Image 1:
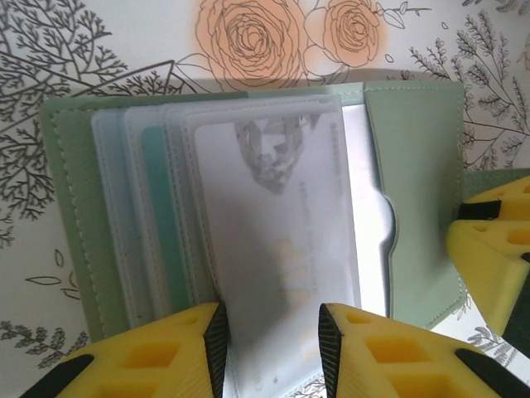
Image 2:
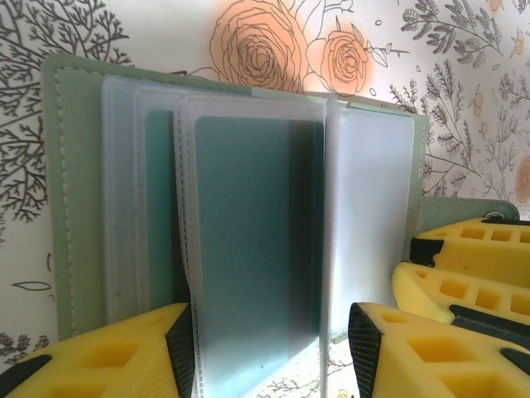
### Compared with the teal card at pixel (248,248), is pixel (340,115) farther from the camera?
yep

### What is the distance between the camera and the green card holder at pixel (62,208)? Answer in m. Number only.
0.081

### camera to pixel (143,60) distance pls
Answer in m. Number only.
0.090

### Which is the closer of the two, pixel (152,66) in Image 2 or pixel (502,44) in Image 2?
pixel (152,66) in Image 2

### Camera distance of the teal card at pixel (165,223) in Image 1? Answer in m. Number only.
0.094

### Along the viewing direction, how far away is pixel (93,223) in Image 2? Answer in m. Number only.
0.084

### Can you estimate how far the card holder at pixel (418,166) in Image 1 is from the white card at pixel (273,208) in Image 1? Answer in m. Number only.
0.073

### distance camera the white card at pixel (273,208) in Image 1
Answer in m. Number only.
0.101

